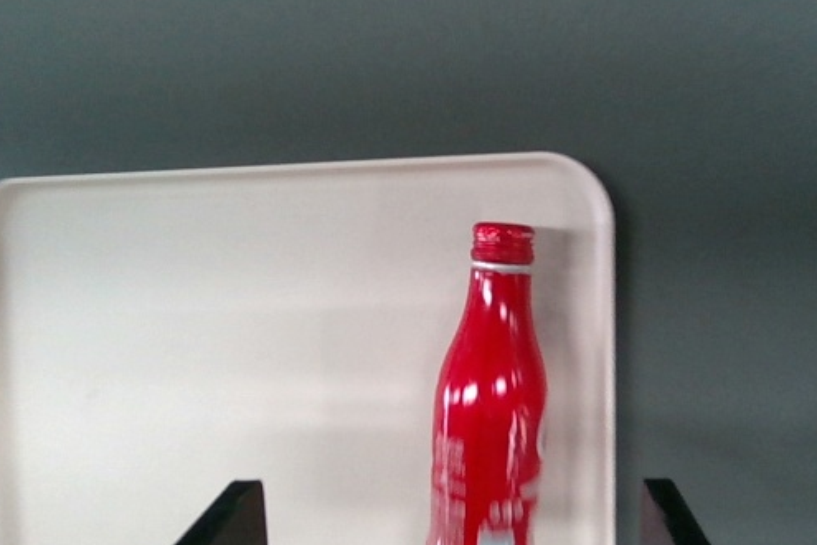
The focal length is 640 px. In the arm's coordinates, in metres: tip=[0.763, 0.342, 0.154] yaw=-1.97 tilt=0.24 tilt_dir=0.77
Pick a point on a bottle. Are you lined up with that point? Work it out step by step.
Bottle: at (487, 433)
Going straight down, the gripper lands at: (533, 379)
Gap right in the image ≈ -0.018 m
Gap up in the image ≈ -0.021 m
Image right, in the arm's axes = (cos(yaw), sin(yaw)) = (cos(-1.97), sin(-1.97)) = (-0.389, -0.921)
Image up, in the arm's axes = (-sin(yaw), cos(yaw)) = (0.921, -0.389)
Move = gap right × image right + gap up × image up = -0.018 × (-0.389, -0.921) + (-0.021) × (0.921, -0.389) = (-0.012, 0.025) m
New position = tip + move = (0.763, 0.342) + (-0.012, 0.025) = (0.751, 0.367) m
Length of the move = √((-0.012)² + 0.025²) = 0.028 m
Lined up (within 0.02 m)? 0.028 ≥ 0.02, so no
